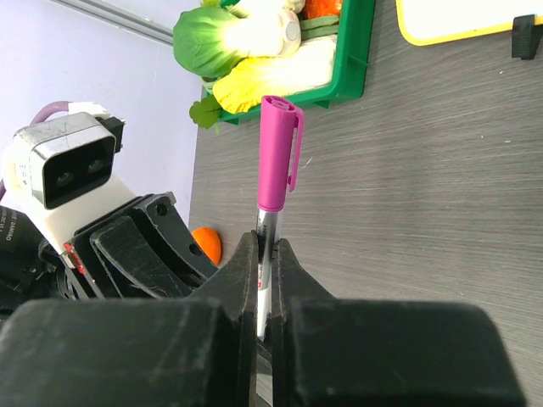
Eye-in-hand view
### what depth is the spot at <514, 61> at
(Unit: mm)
285 mm

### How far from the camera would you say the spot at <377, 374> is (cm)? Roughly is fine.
3 cm

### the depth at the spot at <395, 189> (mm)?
368 mm

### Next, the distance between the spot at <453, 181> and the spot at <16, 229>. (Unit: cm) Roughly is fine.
36 cm

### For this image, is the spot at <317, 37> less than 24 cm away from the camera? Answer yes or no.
no

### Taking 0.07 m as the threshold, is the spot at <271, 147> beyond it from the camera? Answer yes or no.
yes

